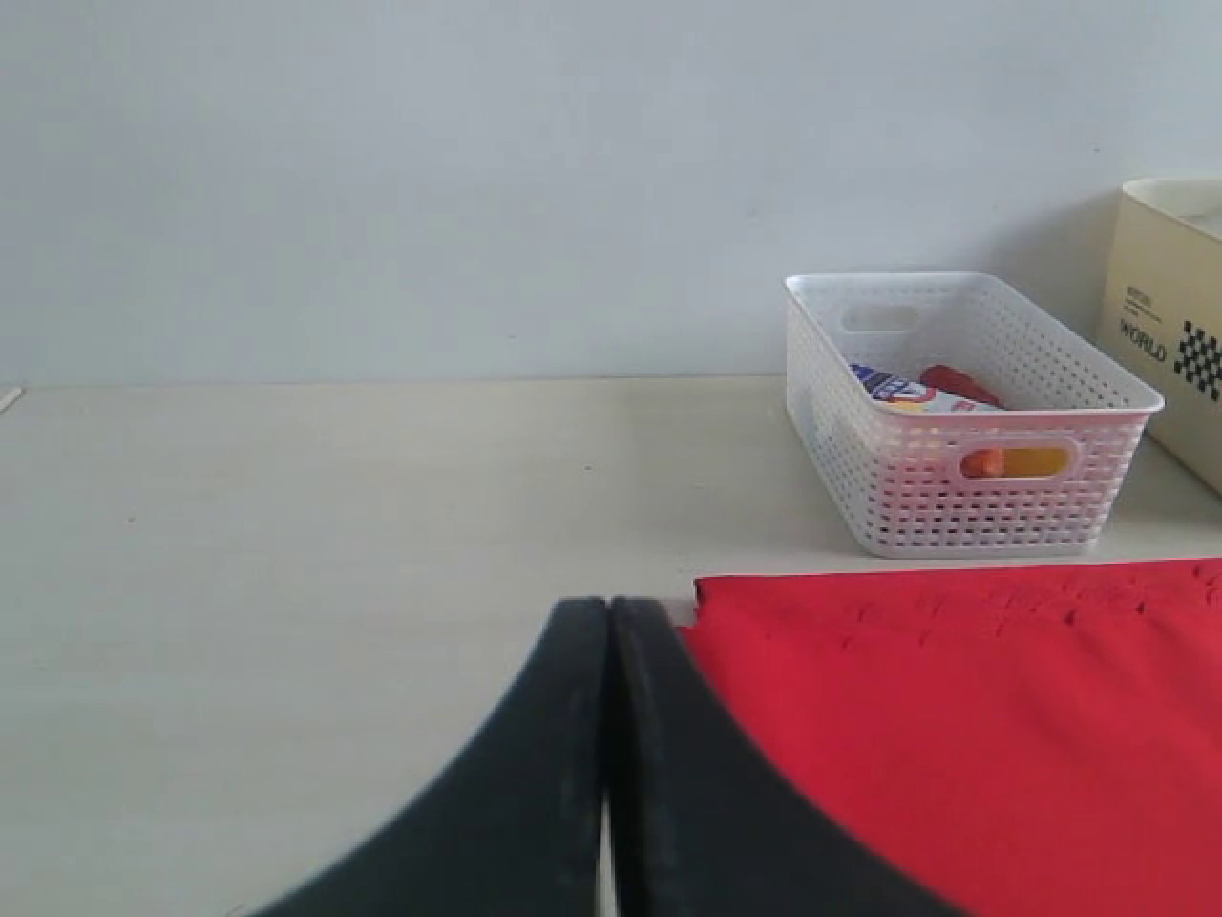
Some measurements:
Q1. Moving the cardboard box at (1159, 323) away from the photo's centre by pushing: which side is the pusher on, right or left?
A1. left

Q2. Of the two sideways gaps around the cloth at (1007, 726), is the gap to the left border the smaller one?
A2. no

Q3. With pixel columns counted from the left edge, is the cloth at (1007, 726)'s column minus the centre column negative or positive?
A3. positive

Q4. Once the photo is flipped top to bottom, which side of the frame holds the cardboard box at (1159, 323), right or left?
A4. right

